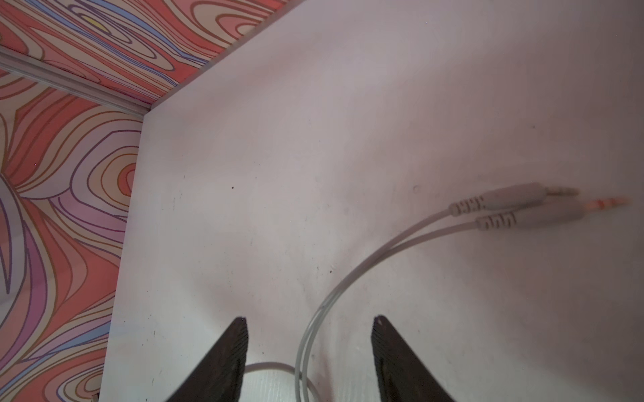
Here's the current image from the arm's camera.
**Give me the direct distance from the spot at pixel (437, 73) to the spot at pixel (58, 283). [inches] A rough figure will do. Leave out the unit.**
33

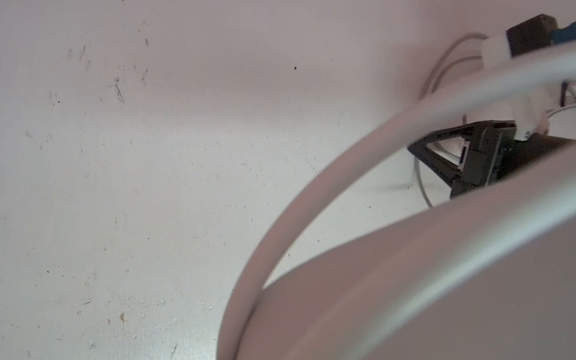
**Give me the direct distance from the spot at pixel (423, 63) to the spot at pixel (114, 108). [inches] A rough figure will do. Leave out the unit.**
14

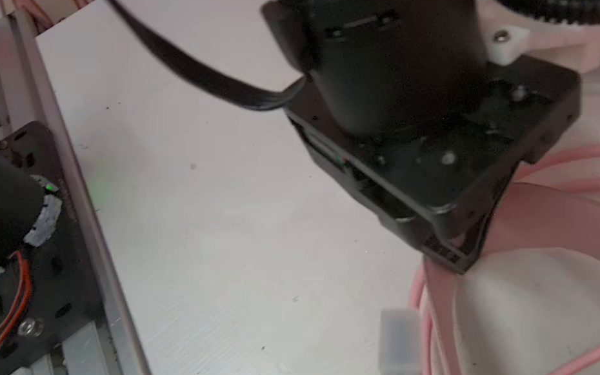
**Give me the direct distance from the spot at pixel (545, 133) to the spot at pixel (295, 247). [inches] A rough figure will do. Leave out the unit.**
7

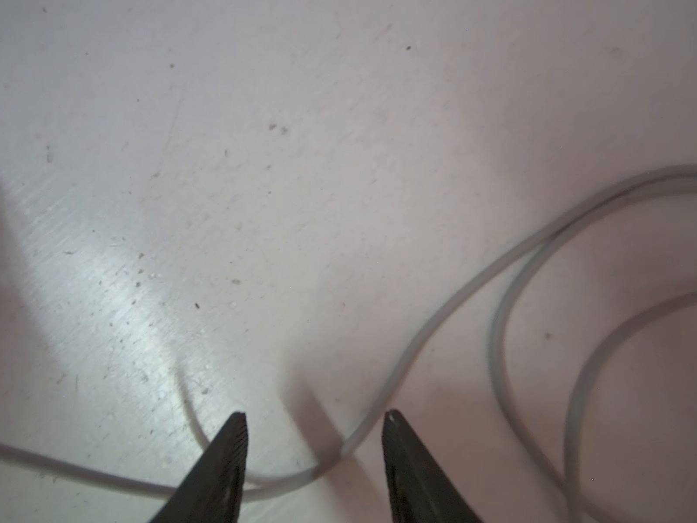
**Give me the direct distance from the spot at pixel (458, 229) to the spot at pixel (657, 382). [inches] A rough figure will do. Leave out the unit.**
3

